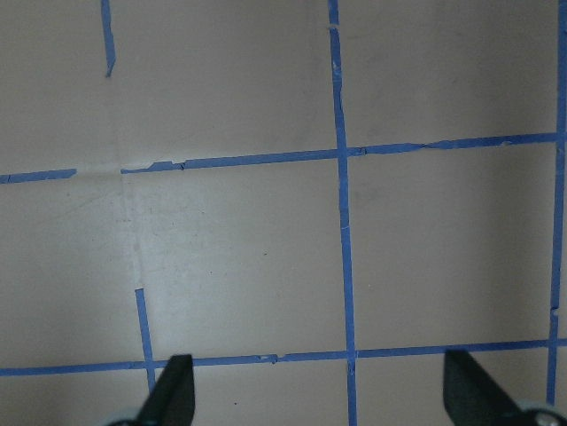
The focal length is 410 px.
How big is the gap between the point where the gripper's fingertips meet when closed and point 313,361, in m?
0.360

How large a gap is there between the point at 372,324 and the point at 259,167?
227mm

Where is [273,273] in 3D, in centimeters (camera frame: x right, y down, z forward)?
(-1.4, 7.1, 48.2)

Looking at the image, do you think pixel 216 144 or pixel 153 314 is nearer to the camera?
pixel 216 144

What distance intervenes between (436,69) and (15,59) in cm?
46.0

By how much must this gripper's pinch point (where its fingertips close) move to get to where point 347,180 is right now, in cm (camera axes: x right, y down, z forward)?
(5.8, -9.4, 30.2)

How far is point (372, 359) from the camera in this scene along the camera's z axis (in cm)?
49.5

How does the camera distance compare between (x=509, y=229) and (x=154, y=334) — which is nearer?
(x=509, y=229)

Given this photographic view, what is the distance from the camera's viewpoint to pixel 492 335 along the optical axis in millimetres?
486

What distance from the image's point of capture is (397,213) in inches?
18.36

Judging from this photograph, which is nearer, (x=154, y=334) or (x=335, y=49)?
(x=335, y=49)

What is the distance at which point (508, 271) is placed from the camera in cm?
47.3

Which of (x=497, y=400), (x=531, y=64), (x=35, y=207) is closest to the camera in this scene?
(x=497, y=400)

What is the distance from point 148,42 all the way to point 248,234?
237mm

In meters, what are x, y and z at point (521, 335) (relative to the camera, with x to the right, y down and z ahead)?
(0.278, 0.144, 0.484)

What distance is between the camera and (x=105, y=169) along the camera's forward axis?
18.44 inches

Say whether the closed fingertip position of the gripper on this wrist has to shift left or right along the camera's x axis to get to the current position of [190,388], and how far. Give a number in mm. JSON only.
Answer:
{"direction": "left", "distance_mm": 44}

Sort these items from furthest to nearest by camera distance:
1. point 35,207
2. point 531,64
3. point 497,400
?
1. point 35,207
2. point 531,64
3. point 497,400

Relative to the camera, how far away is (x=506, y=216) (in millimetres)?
463

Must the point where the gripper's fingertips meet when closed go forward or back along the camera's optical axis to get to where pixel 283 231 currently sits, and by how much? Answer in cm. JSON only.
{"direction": "forward", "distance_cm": 31.4}

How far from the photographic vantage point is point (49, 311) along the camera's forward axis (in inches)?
19.60

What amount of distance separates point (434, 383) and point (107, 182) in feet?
1.489

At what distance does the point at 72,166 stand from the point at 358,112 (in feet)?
1.076

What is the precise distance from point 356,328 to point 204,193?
240 mm

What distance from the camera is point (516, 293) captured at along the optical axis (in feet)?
1.564

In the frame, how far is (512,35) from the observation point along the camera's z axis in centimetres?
43.3

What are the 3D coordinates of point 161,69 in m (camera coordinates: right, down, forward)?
(-0.135, -0.156, 0.449)
